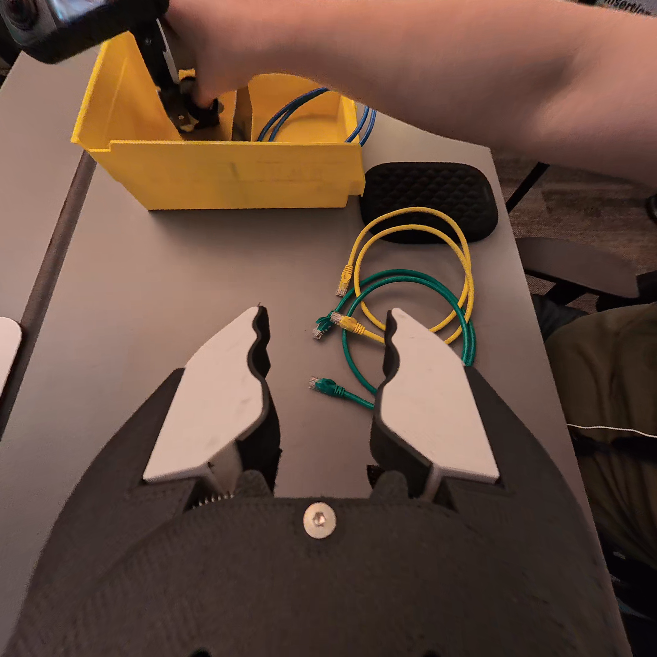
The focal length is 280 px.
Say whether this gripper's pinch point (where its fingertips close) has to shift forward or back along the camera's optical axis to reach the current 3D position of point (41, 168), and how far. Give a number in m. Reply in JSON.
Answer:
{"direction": "forward", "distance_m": 0.233}

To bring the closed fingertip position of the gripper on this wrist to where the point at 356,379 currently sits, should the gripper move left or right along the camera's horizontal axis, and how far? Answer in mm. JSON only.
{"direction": "right", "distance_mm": 32}

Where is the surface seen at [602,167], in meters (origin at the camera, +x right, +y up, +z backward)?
(0.241, 0.141, -0.243)

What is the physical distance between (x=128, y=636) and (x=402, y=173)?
0.445m

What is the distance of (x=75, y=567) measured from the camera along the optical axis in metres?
0.048

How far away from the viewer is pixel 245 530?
49 millimetres

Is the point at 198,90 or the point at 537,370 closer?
the point at 198,90

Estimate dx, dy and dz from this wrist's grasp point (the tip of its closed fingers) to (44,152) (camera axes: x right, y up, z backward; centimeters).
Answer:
(-39.8, 23.9, -24.3)

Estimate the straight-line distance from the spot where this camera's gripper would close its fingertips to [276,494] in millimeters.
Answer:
212

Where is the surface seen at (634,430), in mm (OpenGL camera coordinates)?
(336, -112, -302)

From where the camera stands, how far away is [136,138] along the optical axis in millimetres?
351

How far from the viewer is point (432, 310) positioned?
13.21 inches

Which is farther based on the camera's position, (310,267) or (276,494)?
(310,267)

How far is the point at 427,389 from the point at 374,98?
11.02 inches

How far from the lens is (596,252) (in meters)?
0.515

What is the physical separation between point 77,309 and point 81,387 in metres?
0.092

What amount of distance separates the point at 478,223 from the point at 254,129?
0.355 metres

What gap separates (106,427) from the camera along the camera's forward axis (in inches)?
10.85

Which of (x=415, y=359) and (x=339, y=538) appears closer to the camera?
(x=339, y=538)

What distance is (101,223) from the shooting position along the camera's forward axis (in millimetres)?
353

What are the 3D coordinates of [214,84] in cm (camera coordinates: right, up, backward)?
(-11.1, 23.6, -26.7)

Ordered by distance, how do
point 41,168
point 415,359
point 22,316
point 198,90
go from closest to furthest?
point 415,359, point 198,90, point 22,316, point 41,168

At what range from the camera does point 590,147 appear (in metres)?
0.228

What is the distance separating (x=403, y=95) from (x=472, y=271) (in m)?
0.212

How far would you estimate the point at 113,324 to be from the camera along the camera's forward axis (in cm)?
31.1

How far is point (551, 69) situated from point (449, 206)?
0.160m

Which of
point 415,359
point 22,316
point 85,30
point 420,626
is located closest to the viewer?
point 420,626
